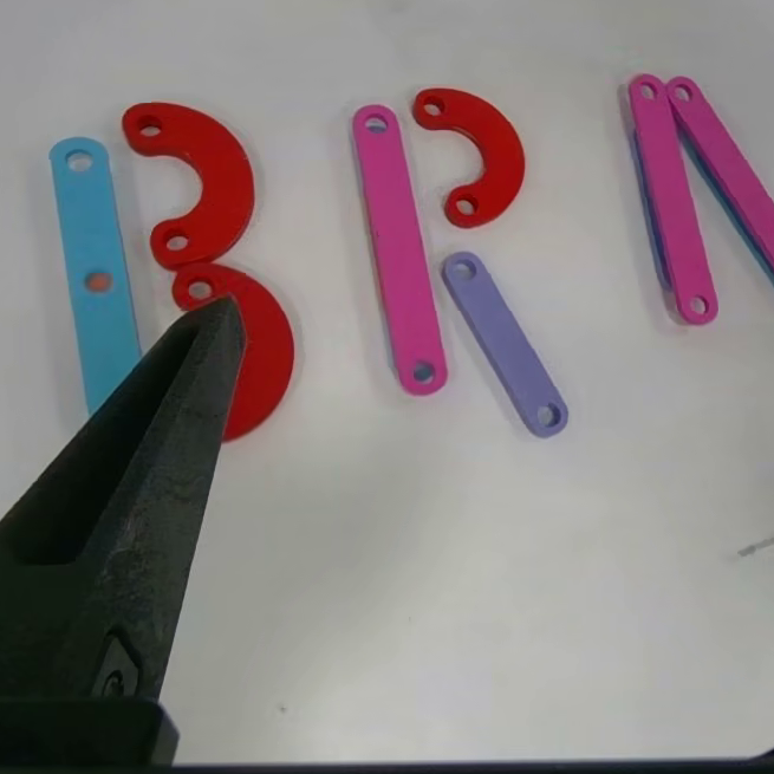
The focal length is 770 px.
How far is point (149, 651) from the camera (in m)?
0.084
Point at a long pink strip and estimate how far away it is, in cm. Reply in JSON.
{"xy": [672, 206], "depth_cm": 36.0}
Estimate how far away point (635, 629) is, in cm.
30.7
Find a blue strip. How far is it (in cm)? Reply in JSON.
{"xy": [79, 155], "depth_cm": 29.5}
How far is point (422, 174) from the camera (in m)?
0.343
